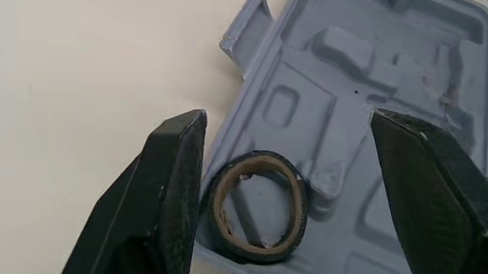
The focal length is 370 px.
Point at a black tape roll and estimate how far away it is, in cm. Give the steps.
Position in the image: (257, 161)
Edges: (257, 151), (257, 262)
Apparent size = 262 - 151 = 111 px
Real size ≈ 4.4 cm
Distance from the camera = focal length · real size / apparent size = 370 · 4.4 / 111 = 14.7 cm
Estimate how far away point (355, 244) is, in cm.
15.2
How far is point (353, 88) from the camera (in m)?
0.190
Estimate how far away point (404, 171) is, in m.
0.081
